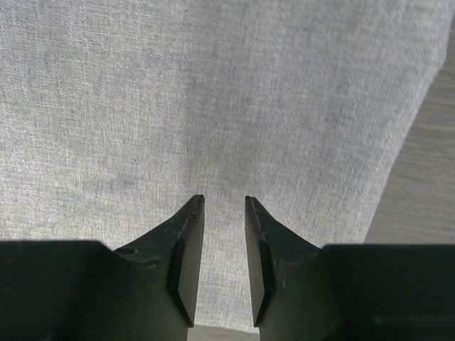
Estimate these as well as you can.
Should the end effector go left or right so it's aligned with the cloth seen at <141, 106>?
Left.
How far does the hand need to go straight ahead to be even with the cloth seen at <141, 106>?
Around 4.3 cm.
